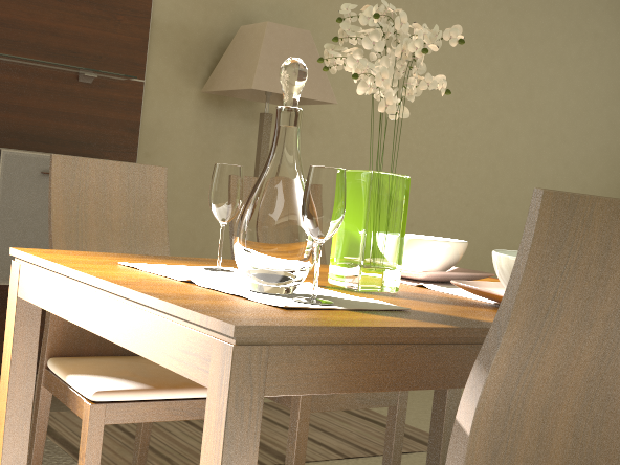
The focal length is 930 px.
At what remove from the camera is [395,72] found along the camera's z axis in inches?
77.2

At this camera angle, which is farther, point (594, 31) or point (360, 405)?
point (594, 31)

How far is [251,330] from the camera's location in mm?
1282

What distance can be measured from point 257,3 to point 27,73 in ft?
4.33

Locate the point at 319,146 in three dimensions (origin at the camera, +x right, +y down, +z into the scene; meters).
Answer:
(0.05, -0.48, 5.21)

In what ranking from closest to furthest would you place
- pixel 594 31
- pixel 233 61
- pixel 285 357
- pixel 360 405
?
pixel 285 357 → pixel 360 405 → pixel 233 61 → pixel 594 31

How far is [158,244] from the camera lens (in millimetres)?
2685

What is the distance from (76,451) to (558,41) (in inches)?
174

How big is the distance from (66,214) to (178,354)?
4.12ft

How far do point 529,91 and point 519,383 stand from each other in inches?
201

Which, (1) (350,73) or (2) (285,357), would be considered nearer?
(2) (285,357)

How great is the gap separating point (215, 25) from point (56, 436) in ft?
7.59

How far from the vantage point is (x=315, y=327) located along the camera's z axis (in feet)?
4.42

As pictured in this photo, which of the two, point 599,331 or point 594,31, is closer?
point 599,331

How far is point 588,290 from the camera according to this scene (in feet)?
4.21

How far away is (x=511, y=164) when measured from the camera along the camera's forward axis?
6106 mm

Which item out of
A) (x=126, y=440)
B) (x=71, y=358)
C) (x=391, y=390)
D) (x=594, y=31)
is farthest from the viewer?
(x=594, y=31)

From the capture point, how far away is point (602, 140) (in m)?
6.61

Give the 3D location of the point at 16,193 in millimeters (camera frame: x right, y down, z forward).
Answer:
(-1234, -165, 3867)

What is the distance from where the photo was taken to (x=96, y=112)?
4395mm

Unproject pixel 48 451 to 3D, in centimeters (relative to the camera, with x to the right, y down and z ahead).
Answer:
(-90, 76, 320)

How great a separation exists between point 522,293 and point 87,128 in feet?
11.4

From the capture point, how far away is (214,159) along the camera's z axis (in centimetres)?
483
